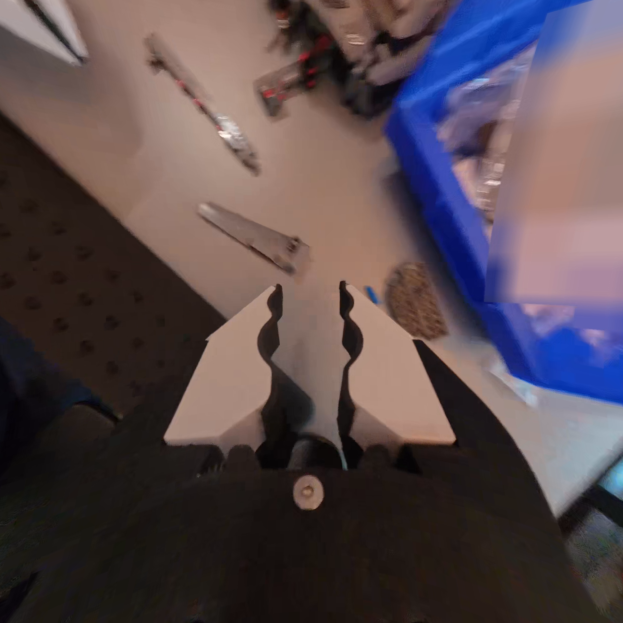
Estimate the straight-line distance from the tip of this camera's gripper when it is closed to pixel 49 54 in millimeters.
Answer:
249

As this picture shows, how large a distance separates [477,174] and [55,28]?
0.27m

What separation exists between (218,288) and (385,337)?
150 mm

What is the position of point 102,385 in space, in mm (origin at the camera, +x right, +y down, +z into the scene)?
(-146, 51, 182)

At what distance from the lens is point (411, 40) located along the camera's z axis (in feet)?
0.57

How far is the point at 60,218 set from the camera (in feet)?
0.56

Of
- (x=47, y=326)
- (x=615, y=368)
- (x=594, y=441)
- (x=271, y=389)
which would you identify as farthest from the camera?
(x=594, y=441)

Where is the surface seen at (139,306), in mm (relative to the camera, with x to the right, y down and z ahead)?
(-118, -3, 179)

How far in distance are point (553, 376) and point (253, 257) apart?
0.22 metres

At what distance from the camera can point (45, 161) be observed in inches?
6.94

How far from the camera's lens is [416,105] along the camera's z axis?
153 millimetres

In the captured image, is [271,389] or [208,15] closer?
[271,389]

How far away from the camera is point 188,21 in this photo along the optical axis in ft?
0.62

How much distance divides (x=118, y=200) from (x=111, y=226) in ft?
0.09

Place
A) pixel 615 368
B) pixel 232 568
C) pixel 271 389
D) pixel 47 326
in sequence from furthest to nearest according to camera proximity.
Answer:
pixel 47 326, pixel 615 368, pixel 271 389, pixel 232 568

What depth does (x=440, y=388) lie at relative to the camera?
7.5cm

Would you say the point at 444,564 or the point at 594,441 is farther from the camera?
the point at 594,441

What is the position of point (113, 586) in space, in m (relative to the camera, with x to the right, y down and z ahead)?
(-0.029, 0.041, 0.039)

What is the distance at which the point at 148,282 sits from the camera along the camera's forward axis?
0.18 metres

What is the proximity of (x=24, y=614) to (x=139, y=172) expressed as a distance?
23.0cm

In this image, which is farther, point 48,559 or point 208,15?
point 48,559

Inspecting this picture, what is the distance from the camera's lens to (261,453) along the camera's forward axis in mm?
192

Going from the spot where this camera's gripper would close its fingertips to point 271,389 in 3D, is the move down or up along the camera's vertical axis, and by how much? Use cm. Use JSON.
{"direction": "down", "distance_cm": 3.7}

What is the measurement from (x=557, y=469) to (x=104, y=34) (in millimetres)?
503

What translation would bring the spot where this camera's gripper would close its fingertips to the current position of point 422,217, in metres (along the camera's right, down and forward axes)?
(0.089, -0.061, 0.059)

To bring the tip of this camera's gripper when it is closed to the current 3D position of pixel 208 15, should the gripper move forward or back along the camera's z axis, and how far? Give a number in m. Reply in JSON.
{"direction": "forward", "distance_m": 0.037}

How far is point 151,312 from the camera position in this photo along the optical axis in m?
0.18
